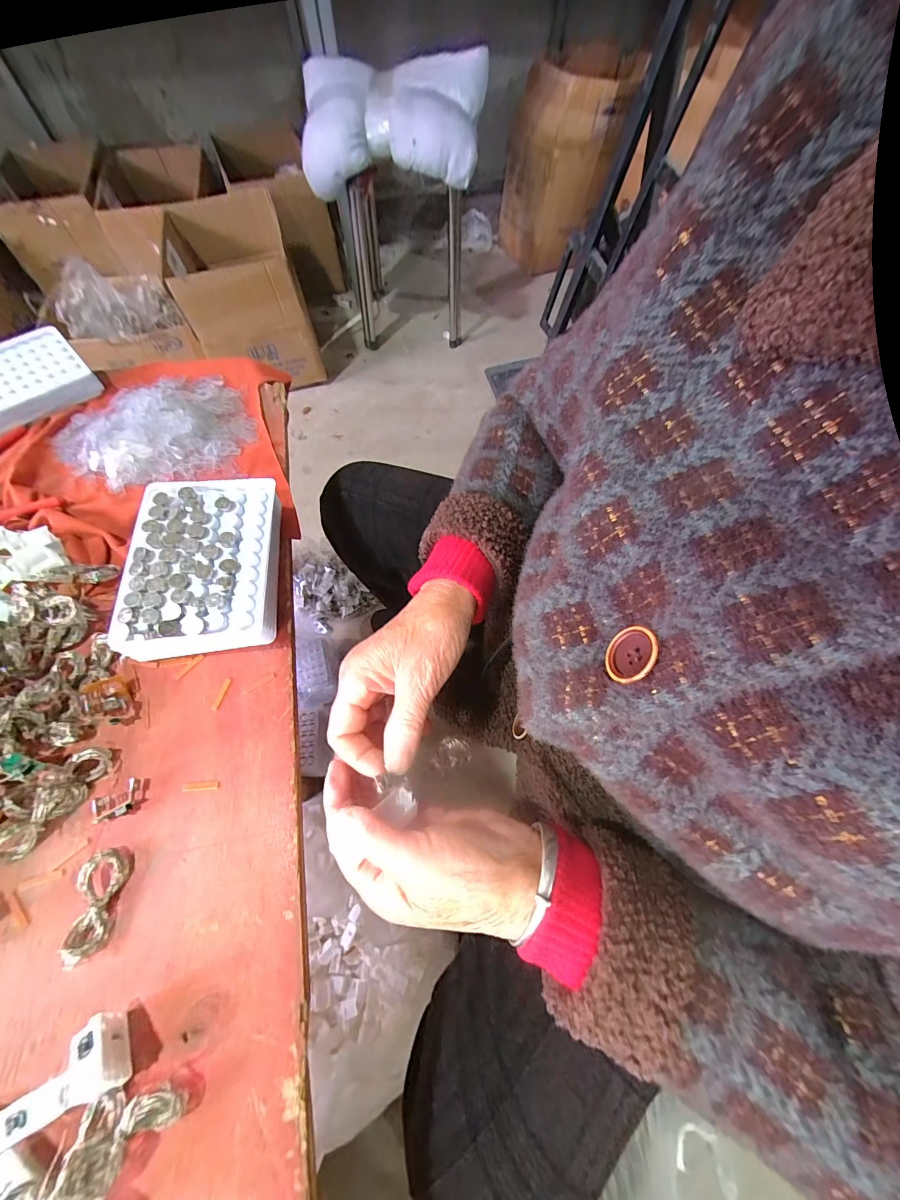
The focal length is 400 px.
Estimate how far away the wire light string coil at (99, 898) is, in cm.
21.7
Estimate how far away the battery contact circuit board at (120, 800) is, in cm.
24.0
